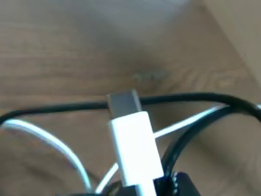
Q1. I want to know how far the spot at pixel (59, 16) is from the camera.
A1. 40.3 centimetres

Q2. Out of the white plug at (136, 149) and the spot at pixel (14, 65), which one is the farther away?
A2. the spot at pixel (14, 65)

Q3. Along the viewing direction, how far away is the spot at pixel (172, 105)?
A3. 46.6 centimetres

